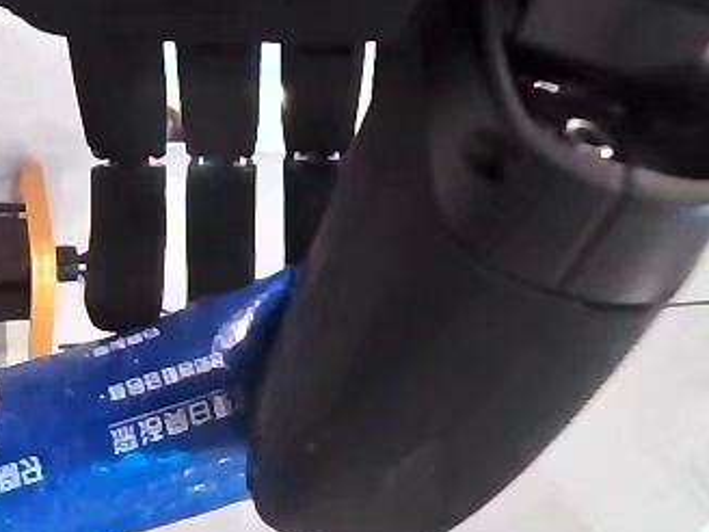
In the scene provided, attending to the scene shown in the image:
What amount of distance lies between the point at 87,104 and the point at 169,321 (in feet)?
0.149

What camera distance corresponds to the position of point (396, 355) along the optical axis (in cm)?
7.0

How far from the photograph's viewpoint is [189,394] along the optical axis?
0.325 feet

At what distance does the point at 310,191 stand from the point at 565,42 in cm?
7.5

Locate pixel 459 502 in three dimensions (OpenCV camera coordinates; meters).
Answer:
(0.013, 0.030, 0.085)

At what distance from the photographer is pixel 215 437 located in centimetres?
9.8

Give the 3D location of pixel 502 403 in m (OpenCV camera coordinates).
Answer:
(0.016, 0.015, 0.073)

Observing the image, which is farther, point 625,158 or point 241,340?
point 241,340

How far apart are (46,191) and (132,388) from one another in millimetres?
367

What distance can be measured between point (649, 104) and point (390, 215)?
0.025m

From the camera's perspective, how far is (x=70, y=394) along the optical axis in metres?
0.098

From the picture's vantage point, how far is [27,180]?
38.5 centimetres

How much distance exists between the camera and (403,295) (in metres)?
0.066

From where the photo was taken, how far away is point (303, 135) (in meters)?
0.126

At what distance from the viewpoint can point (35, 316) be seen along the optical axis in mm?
338

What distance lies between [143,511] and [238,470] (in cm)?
1.5

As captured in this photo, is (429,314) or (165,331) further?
(165,331)

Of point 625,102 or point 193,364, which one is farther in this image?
point 193,364

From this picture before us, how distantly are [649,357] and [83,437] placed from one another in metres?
0.879

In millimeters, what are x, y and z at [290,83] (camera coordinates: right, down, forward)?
(-12, -34, 122)

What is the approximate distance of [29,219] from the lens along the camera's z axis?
352 millimetres
